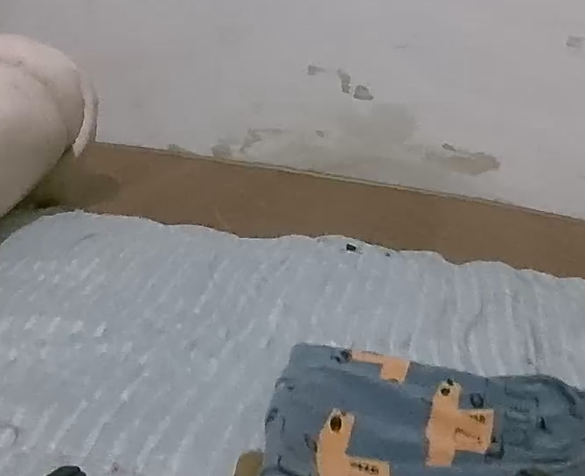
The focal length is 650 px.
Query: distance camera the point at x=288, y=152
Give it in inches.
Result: 63.7 inches
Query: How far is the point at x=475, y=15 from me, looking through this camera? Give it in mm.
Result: 1461 millimeters
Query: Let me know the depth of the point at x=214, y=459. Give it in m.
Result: 0.347 meters
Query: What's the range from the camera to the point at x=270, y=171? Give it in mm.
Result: 1494 millimeters
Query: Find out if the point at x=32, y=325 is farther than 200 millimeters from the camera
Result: yep
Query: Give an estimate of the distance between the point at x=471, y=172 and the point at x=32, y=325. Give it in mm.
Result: 1256 millimeters
